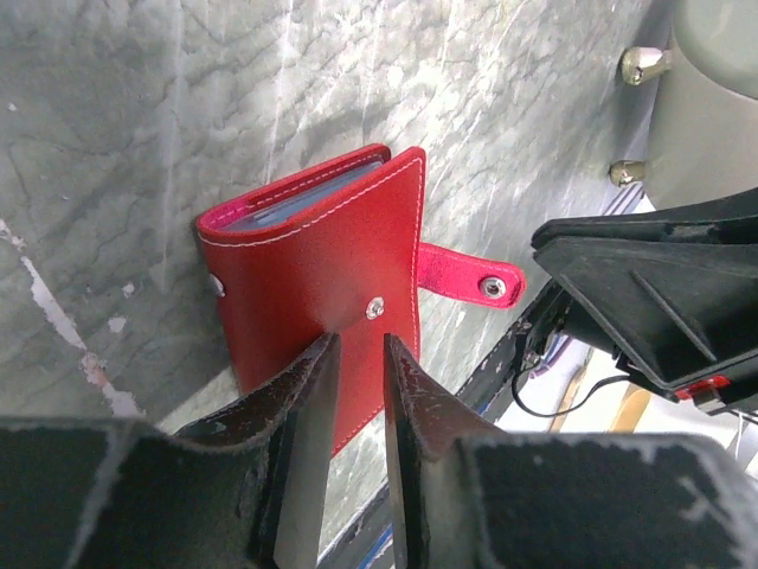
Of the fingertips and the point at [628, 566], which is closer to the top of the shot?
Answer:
the fingertips
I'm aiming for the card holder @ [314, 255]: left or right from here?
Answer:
left
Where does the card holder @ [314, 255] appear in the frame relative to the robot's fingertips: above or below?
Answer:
above
